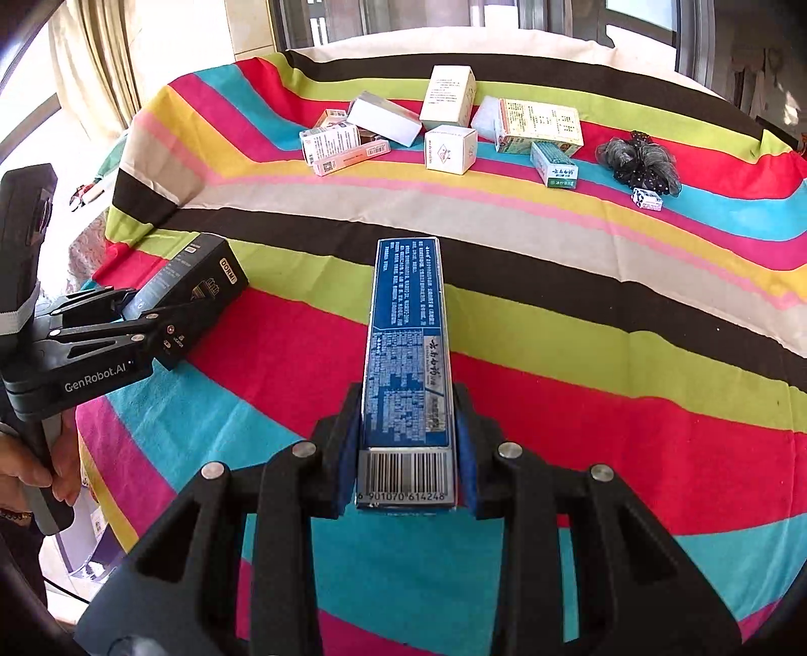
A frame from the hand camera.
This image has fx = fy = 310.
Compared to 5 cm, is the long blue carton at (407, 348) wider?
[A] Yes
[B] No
B

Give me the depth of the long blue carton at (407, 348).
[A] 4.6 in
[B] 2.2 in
A

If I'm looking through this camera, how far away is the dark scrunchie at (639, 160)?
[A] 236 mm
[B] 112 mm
A

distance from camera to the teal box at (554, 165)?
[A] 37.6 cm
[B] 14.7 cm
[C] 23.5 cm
C

